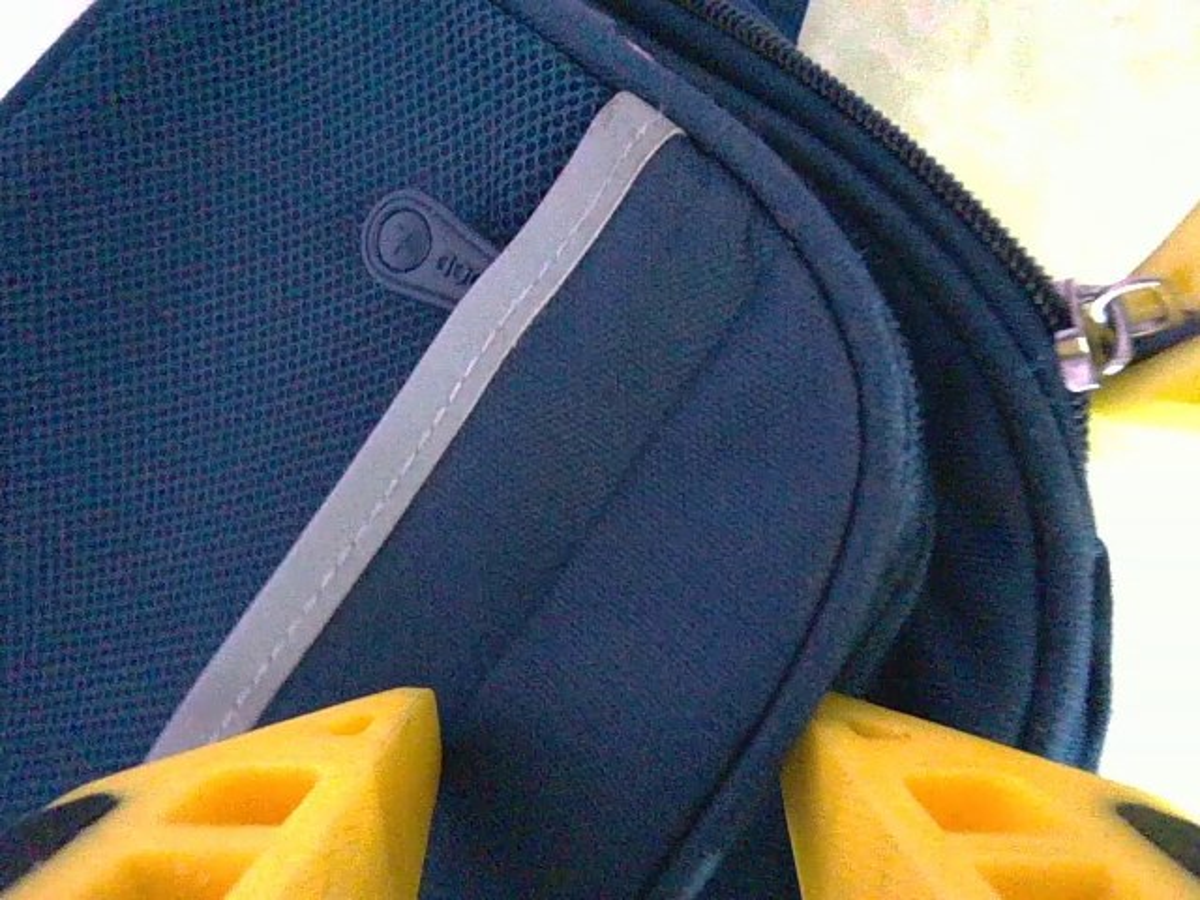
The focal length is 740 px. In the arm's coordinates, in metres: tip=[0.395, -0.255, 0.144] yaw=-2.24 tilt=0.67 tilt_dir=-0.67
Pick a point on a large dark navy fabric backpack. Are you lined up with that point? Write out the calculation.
Large dark navy fabric backpack: pixel (539, 360)
Spot straight below the gripper: (608, 679)
Gap right in the image ≈ -0.009 m
Gap up in the image ≈ 0.041 m
Image right, in the arm's axes = (cos(yaw), sin(yaw)) = (cos(-2.24), sin(-2.24)) = (-0.620, -0.784)
Image up, in the arm's axes = (-sin(yaw), cos(yaw)) = (0.784, -0.620)
Move = gap right * image right + gap up * image up = -0.009 * (-0.620, -0.784) + 0.041 * (0.784, -0.620) = (0.038, -0.018) m
New position = tip + move = (0.395, -0.255) + (0.038, -0.018) = (0.433, -0.273) m
Distance to move = sqrt(0.038^2 + (-0.018)^2) = 0.042 m
Lined up (within 0.02 m)? 0.042 >= 0.02, so no
